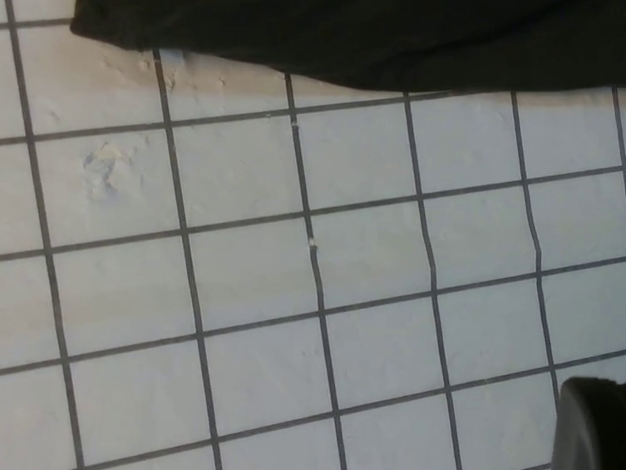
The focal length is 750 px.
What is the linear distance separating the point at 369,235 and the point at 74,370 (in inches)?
4.89

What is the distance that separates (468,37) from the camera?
0.31 metres

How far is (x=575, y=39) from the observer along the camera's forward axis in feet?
1.04

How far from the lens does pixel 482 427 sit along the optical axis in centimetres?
31.4

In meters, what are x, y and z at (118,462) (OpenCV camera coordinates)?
(-0.072, 0.085, 0.283)

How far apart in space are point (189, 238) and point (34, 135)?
0.220 ft

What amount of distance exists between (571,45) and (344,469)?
20.1 centimetres

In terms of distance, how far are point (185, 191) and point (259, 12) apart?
0.240 ft

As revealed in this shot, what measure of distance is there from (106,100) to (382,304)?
0.437ft

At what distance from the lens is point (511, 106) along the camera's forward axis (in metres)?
0.32

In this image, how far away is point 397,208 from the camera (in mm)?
308

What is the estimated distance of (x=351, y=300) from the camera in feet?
0.99

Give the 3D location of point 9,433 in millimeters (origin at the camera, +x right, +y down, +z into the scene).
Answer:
(-109, 72, 275)

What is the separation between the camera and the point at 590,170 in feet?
1.07

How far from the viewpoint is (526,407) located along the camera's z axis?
0.32 metres

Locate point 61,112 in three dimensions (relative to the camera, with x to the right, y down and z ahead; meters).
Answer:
(-0.092, -0.045, 0.281)

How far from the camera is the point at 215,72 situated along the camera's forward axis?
11.54 inches

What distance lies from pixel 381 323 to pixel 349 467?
59 millimetres
